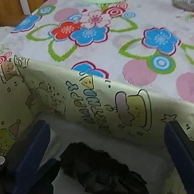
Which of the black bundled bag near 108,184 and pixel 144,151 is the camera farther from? Pixel 144,151.
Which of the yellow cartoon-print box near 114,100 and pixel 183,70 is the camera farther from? Pixel 183,70.
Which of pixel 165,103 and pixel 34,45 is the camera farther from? Pixel 34,45.
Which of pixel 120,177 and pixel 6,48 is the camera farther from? Pixel 6,48.
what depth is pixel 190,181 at 7.2 centimetres.
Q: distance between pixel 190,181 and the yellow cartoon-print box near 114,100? 9.2 centimetres.
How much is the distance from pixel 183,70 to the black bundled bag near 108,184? 21.8 centimetres.
